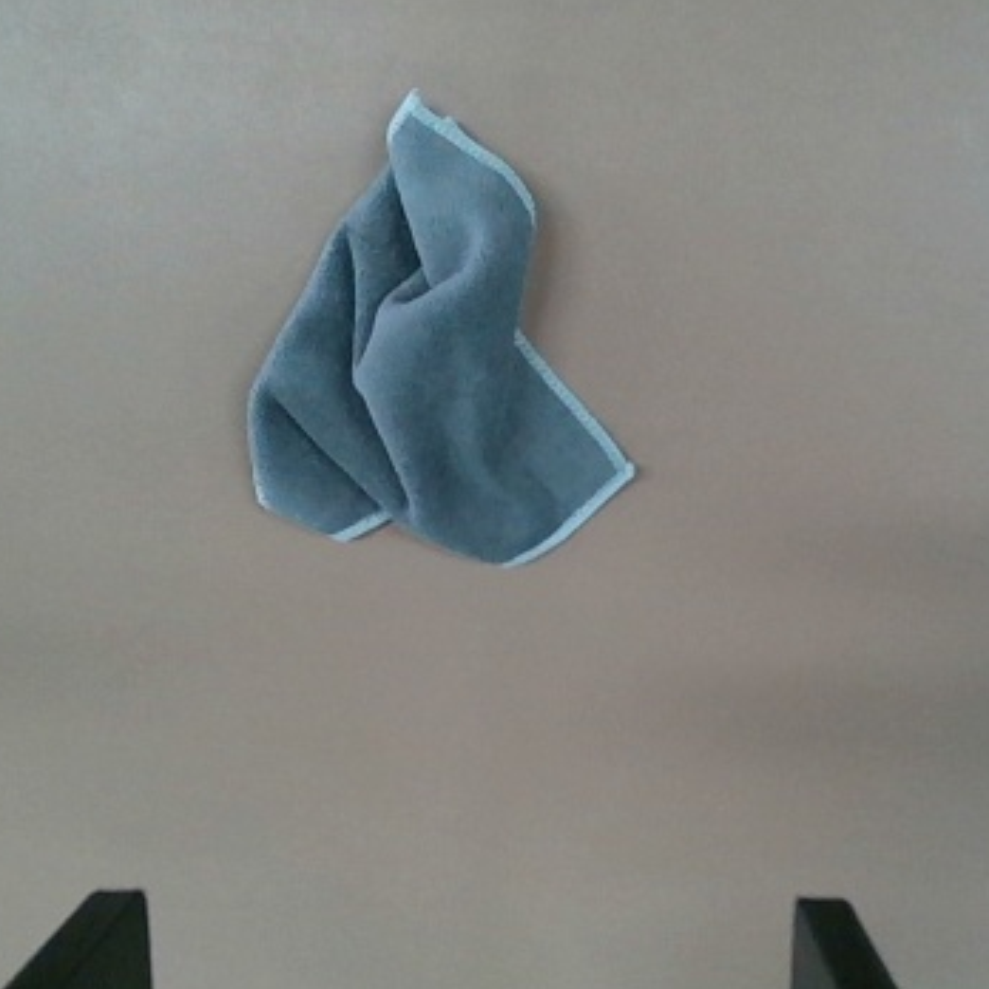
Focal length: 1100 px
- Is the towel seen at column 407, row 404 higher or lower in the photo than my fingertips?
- The towel seen at column 407, row 404 is higher in the photo.
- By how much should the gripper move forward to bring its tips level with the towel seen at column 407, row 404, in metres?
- I'd say 0.352 m.
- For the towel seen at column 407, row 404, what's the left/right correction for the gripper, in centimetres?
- Close to 5.4 cm left.
